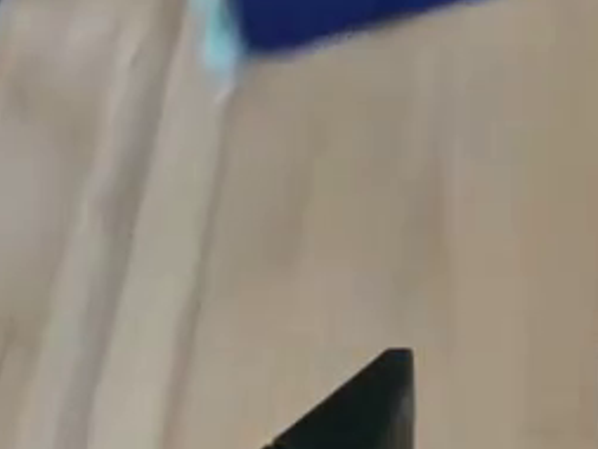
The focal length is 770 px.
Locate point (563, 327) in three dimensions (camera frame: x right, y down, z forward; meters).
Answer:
(0.083, 0.032, 0.229)

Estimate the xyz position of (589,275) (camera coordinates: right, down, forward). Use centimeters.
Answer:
(9.2, 1.6, 23.1)

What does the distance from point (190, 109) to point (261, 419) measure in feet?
0.553

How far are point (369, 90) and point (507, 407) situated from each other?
0.151 metres

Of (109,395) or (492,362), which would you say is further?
(109,395)

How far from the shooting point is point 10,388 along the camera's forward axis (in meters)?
0.372

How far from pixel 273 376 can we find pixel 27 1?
36.2cm

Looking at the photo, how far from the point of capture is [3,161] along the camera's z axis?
1.526 feet

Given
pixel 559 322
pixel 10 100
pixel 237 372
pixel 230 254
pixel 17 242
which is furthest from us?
pixel 10 100

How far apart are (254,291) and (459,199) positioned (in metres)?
0.092

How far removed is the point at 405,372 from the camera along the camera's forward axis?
0.312 feet

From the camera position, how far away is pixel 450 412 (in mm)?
239

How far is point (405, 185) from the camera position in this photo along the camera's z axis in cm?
29.0

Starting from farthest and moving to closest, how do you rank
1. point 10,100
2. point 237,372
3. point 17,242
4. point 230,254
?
point 10,100, point 17,242, point 230,254, point 237,372

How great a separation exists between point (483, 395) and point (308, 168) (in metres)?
0.129

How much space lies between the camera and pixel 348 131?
32.0 cm

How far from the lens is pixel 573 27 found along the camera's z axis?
277mm

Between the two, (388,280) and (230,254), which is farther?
(230,254)

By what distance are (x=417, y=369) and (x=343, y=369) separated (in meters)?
0.029

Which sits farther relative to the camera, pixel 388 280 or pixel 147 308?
pixel 147 308

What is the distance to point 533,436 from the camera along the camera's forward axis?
0.220m

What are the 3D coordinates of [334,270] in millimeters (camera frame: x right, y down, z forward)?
(14, 18, 292)

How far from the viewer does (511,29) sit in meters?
0.294
